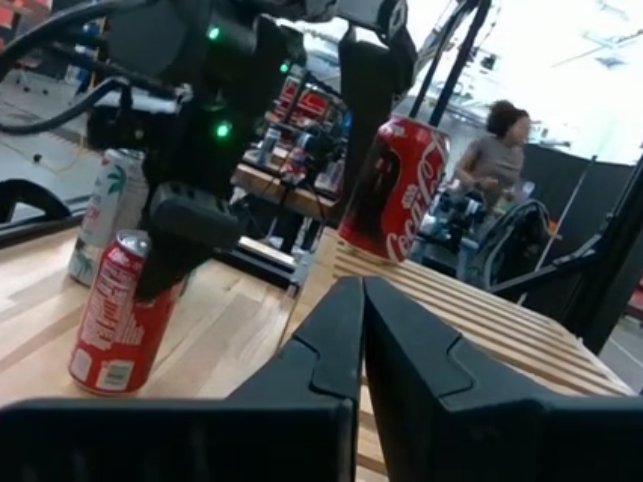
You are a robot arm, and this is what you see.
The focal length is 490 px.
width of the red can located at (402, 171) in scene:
7.2 centimeters
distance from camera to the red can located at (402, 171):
45.2 centimeters
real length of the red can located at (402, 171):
12.9 centimeters
